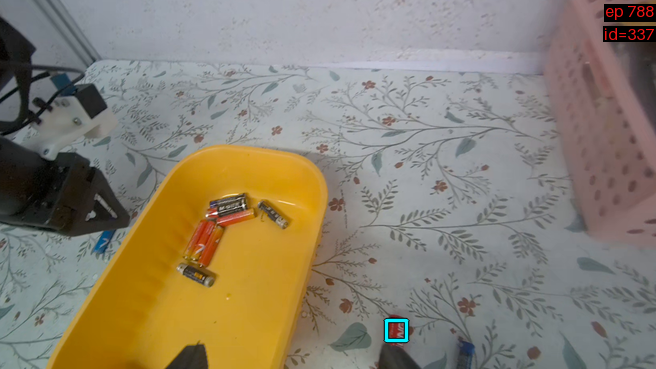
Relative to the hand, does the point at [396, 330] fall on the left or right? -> right
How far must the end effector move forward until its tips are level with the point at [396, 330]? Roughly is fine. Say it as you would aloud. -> eighty-six millimetres
